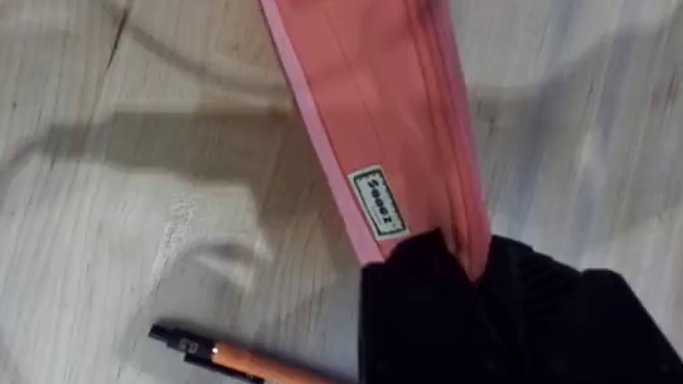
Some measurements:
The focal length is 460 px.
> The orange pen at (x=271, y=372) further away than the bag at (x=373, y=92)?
Yep
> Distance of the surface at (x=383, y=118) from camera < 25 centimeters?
Yep
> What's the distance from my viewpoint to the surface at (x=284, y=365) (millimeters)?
Approx. 246 millimeters
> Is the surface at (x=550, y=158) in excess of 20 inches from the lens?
Nope
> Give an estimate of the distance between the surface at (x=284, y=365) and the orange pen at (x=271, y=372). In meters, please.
Approx. 0.008 meters
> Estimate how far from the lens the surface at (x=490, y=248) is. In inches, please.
Approx. 6.8 inches
